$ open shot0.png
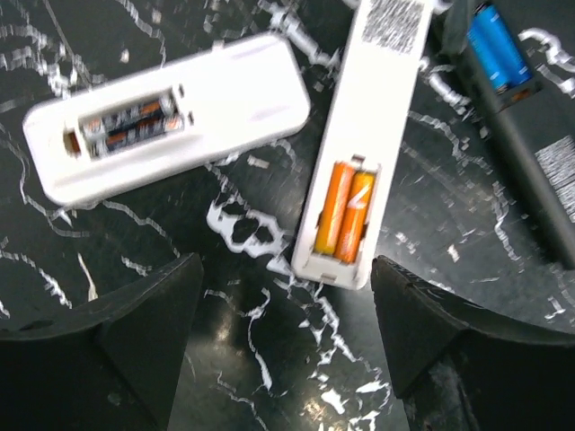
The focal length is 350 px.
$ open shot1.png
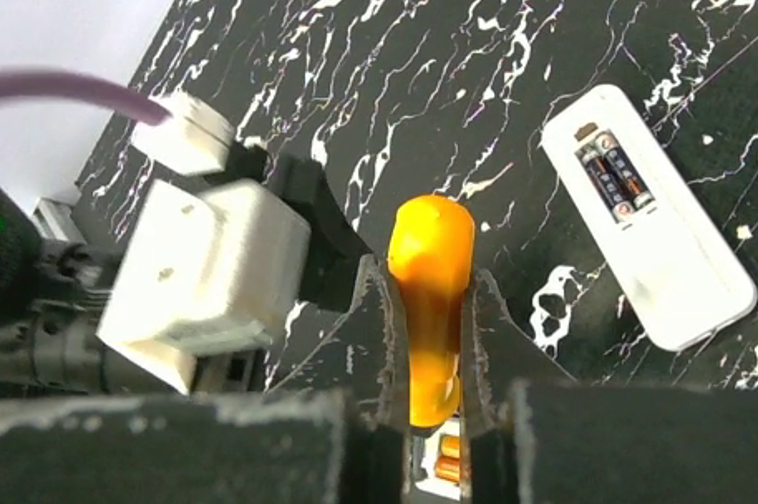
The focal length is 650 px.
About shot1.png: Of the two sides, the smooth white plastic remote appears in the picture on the right.
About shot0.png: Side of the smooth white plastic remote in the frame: left.
